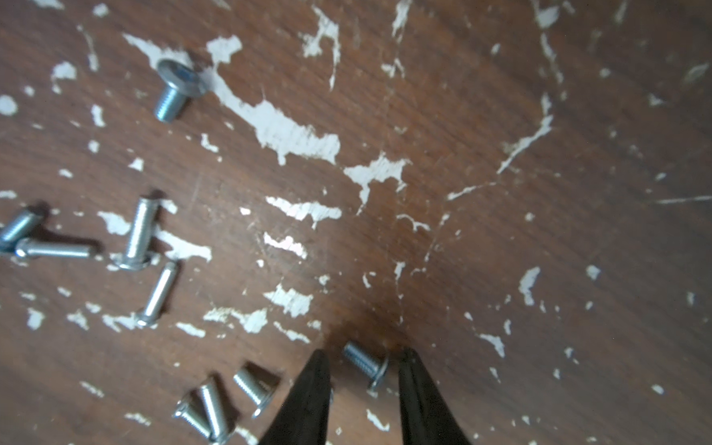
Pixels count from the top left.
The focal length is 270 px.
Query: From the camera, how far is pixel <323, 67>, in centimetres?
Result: Approx. 7.5 cm
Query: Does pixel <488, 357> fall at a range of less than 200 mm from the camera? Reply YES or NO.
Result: YES
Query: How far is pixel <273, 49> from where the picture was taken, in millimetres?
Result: Approx. 75 mm
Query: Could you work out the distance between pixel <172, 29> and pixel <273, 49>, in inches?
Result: Approx. 1.2 in
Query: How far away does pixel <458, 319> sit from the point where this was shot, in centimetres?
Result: Approx. 9.1 cm
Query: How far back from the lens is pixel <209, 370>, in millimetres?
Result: Approx. 107 mm
